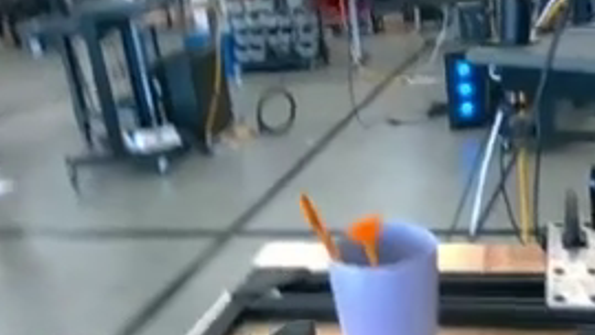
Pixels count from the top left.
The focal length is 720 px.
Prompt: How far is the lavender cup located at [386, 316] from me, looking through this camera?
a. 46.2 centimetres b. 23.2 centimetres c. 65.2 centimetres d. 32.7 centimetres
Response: a. 46.2 centimetres

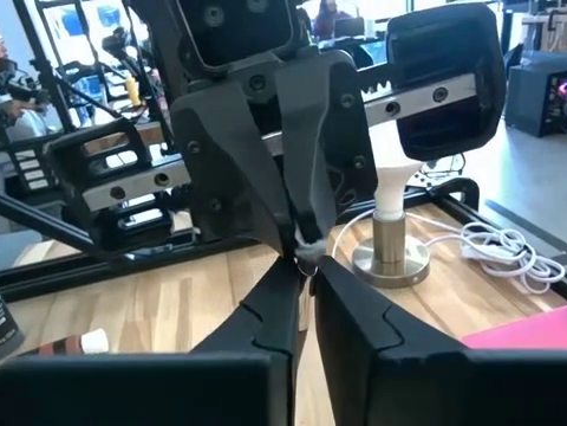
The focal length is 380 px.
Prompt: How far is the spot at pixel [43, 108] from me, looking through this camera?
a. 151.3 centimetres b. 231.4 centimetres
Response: a. 151.3 centimetres

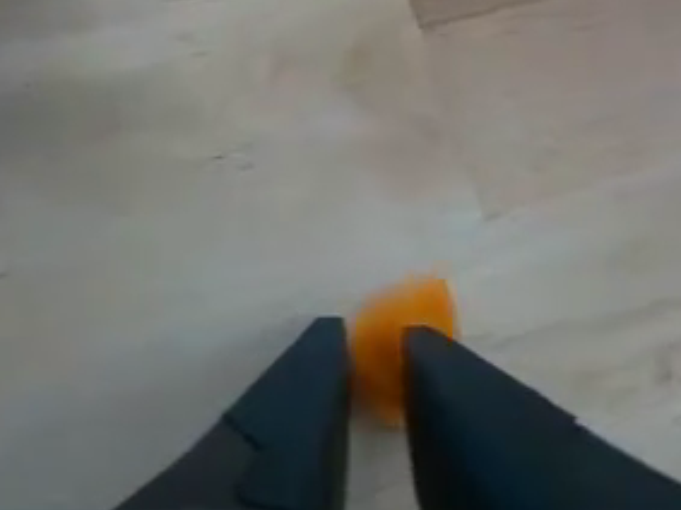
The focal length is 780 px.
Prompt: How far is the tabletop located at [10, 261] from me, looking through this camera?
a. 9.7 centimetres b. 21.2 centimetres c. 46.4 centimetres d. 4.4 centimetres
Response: a. 9.7 centimetres

